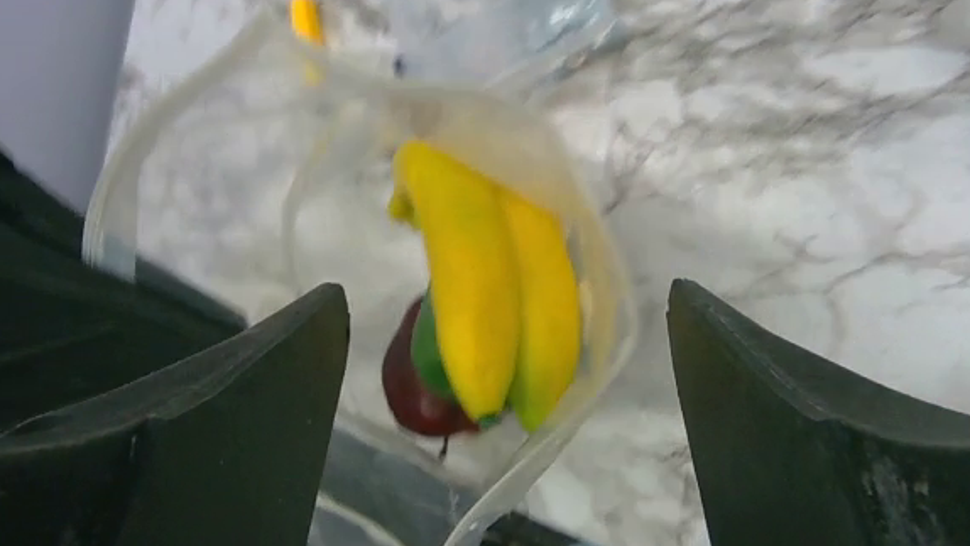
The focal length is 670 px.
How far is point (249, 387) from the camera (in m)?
0.096
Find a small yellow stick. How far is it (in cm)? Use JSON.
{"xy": [305, 9], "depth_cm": 51.0}
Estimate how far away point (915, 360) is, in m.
0.317
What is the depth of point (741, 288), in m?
0.357
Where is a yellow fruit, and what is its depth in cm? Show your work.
Pixel: (455, 208)
Opposite edges: (431, 285), (515, 257)
Size in the image = sqrt((515 - 431)^2 + (285 - 257)^2) = 89 px
Real size ≈ 3.8 cm
Depth = focal length * real size / size in the image = 670 * 3.8 / 89 = 28.6 cm
